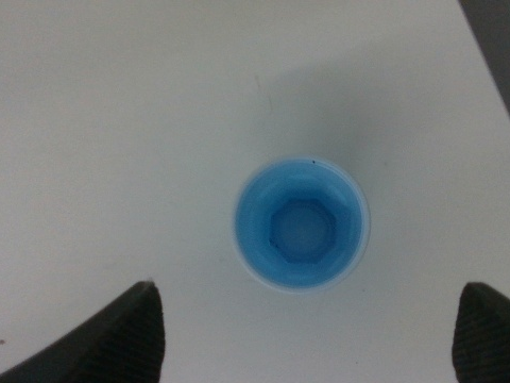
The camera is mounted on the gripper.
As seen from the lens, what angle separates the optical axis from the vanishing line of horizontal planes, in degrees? approximately 79°
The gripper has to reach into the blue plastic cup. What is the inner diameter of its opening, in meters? approximately 0.063 m
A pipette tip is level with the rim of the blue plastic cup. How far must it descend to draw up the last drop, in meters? approximately 0.080 m
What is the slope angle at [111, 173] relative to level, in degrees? approximately 0°
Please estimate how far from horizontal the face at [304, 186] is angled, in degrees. approximately 84°
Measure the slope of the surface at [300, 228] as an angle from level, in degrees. approximately 4°
